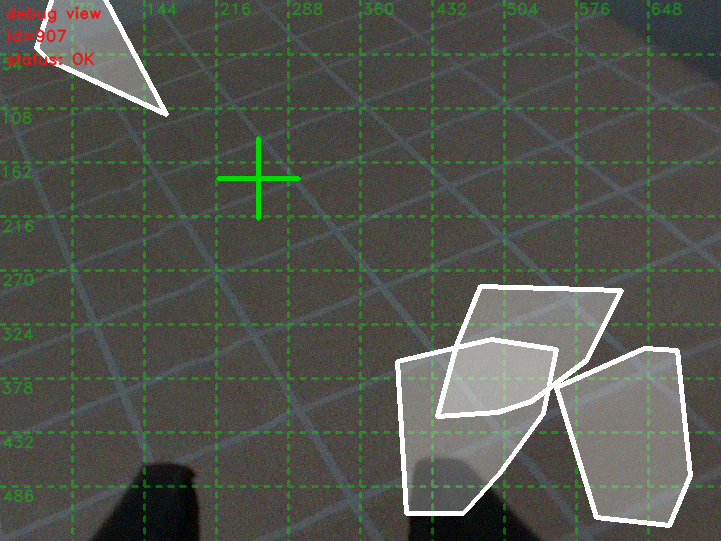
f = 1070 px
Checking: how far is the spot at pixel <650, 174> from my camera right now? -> Depth: 40.4 cm.
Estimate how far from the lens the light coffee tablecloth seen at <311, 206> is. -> Around 41.7 cm.
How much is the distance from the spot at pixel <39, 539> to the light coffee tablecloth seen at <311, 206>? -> 16.8 cm
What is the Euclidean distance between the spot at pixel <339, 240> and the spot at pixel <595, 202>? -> Somewhere around 9.3 cm.
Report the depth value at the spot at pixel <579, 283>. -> I'd say 36.2 cm.
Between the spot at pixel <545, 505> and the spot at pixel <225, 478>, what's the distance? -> Approximately 9.1 cm.
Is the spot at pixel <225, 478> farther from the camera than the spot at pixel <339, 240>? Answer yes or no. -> no
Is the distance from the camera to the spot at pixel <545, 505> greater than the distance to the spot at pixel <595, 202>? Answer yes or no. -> no
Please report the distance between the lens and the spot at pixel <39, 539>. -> The spot at pixel <39, 539> sits about 30.5 cm away.
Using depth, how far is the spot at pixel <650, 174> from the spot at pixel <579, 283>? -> 6.7 cm
